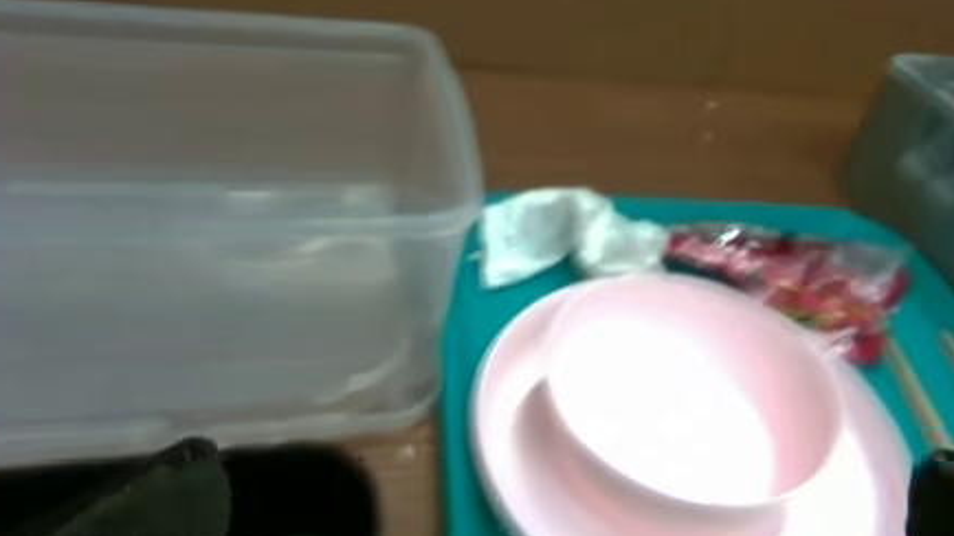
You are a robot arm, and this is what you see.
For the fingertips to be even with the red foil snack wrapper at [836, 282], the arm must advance 0.26 m.
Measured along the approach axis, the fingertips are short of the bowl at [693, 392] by 0.19 m.
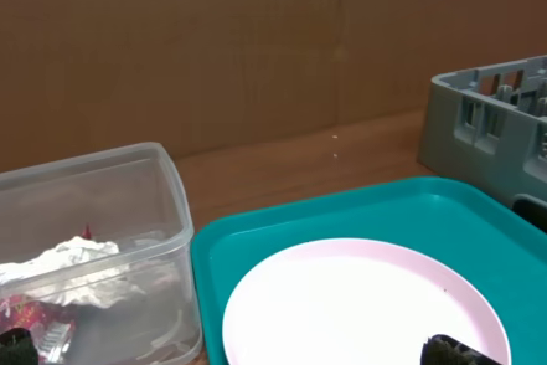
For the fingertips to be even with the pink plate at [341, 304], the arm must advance 0.18 m.
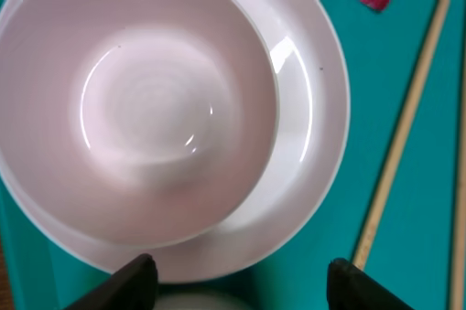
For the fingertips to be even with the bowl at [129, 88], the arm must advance 0.09 m.
